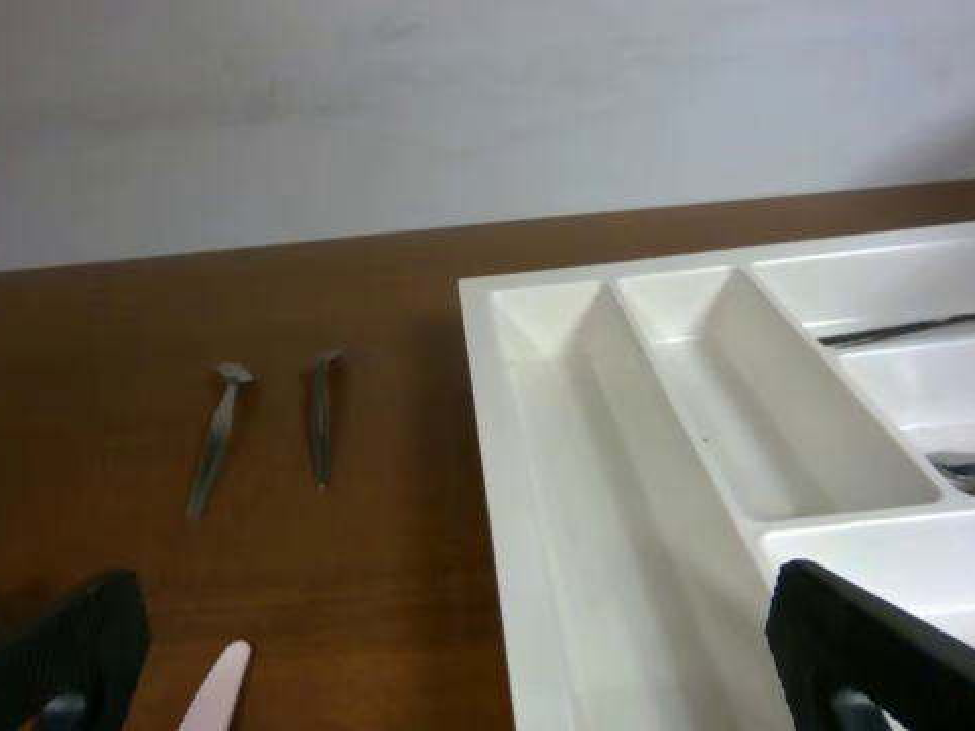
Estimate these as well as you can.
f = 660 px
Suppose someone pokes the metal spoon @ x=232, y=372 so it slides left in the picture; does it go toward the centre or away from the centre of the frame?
away from the centre

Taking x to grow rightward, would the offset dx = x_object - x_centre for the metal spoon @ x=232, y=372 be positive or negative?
negative

